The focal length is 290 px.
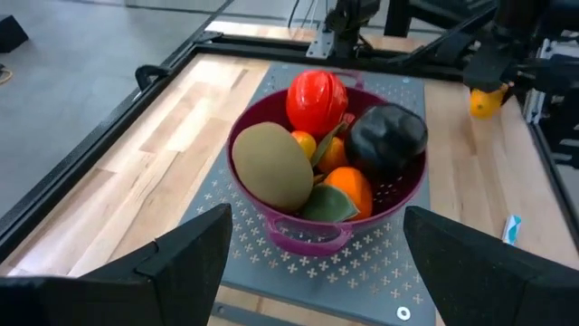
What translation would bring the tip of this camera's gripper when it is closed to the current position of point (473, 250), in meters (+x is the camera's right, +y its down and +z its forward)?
(0.035, 0.002, -0.038)

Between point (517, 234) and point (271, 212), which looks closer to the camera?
point (271, 212)

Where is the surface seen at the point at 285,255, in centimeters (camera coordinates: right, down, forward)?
(-0.6, 7.3, 23.9)

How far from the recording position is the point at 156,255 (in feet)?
0.218

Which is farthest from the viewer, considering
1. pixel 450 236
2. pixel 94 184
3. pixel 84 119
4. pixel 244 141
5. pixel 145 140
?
pixel 84 119

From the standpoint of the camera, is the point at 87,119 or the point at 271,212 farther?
the point at 87,119

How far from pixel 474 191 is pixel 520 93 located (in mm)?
291

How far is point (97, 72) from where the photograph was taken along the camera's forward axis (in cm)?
233.9

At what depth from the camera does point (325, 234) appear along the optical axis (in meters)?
0.184

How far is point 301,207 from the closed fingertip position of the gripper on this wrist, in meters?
0.090

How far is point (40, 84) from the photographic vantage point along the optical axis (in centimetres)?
222.4

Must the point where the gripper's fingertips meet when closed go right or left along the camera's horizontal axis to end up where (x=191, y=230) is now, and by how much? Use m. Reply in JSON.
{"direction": "left", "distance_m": 0.038}

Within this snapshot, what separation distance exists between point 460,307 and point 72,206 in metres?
0.517

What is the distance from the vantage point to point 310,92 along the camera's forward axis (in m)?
0.238

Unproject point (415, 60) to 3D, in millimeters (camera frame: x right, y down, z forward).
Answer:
(267, -229, 629)

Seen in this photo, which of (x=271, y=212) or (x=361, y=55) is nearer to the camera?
(x=271, y=212)

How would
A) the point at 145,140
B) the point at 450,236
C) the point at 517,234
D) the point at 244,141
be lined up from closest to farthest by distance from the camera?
1. the point at 450,236
2. the point at 244,141
3. the point at 517,234
4. the point at 145,140

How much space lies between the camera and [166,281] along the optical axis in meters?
0.062

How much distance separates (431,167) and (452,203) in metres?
0.070

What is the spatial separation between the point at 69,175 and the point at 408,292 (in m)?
0.505

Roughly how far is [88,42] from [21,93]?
2.759 ft

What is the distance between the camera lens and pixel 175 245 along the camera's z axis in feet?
0.235

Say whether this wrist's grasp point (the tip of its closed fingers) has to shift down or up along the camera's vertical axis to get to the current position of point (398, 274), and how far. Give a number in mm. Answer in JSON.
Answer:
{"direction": "down", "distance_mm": 65}

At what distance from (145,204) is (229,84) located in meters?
0.326

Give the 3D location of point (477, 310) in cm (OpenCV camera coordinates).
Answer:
(4.5, 3.5, 7.1)

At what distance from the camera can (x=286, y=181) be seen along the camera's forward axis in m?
0.189

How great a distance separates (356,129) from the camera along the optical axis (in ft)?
0.685
